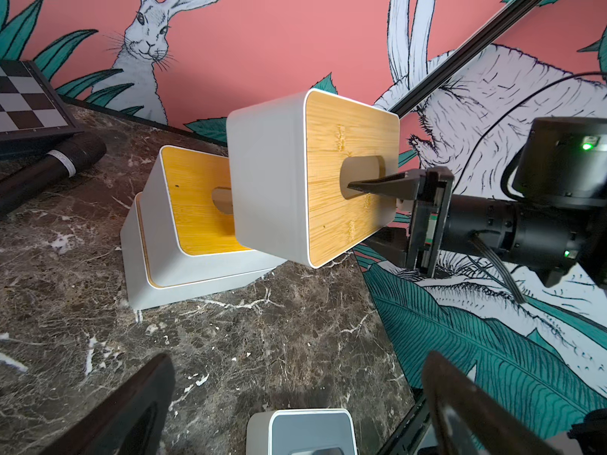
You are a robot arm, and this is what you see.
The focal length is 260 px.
1. my fingertips and the black marker pen: how far apart? Round it.
16 inches
